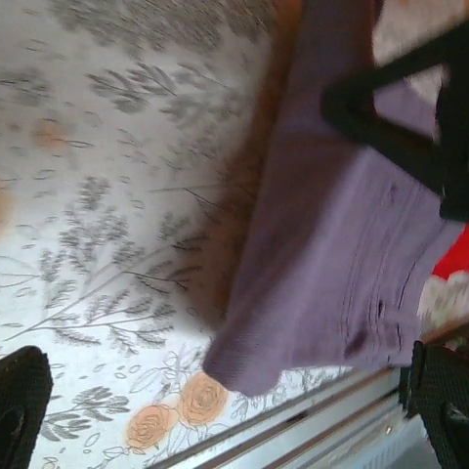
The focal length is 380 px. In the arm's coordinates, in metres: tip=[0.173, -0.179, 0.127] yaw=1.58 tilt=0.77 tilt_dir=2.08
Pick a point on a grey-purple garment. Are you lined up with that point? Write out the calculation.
Grey-purple garment: at (348, 238)
Where the gripper would land if lowered straight down: (69, 280)
Error right in the image ≈ 0.188 m
Error up in the image ≈ 0.006 m
Image right, in the arm's axes = (cos(yaw), sin(yaw)) = (cos(1.58), sin(1.58)) = (-0.009, 1.000)
Image up, in the arm's axes = (-sin(yaw), cos(yaw)) = (-1.000, -0.009)
Move = error right * image right + error up * image up = 0.188 * (-0.009, 1.000) + 0.006 * (-1.000, -0.009) = (-0.008, 0.188) m
Goal = tip + move = (0.173, -0.179) + (-0.008, 0.188) = (0.165, 0.009) m
Length of the move = sqrt((-0.008)^2 + 0.188^2) = 0.188 m
Lined up (within 0.02 m)? 0.188 >= 0.02, so no
